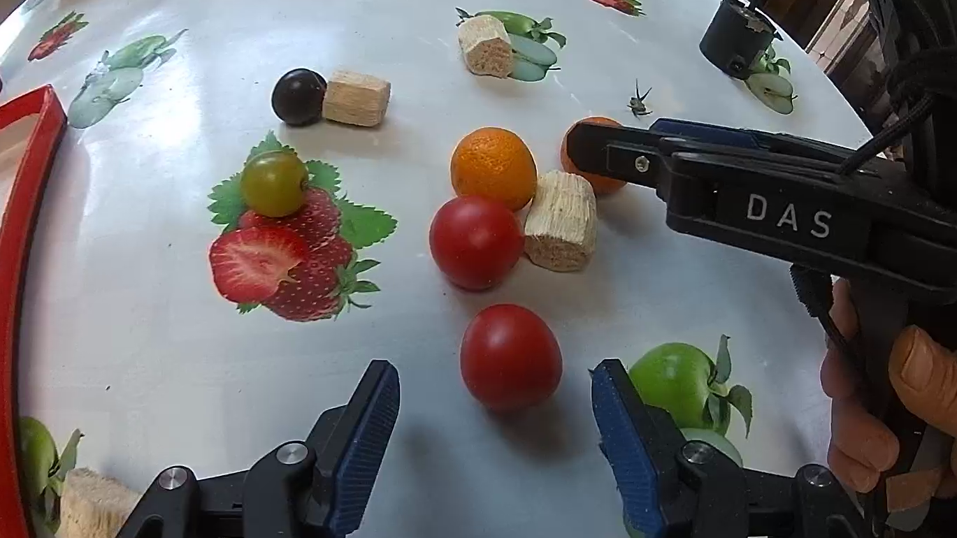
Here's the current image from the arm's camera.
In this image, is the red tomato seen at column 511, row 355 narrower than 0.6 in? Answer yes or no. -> No.
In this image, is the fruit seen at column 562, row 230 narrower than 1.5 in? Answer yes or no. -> Yes.
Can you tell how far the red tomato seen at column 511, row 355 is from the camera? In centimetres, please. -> 12.1 cm.
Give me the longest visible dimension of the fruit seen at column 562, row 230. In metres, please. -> 0.040 m.
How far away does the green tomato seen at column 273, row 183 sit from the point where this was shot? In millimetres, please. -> 142 mm.
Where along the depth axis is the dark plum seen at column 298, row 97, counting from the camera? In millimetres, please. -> 167 mm.
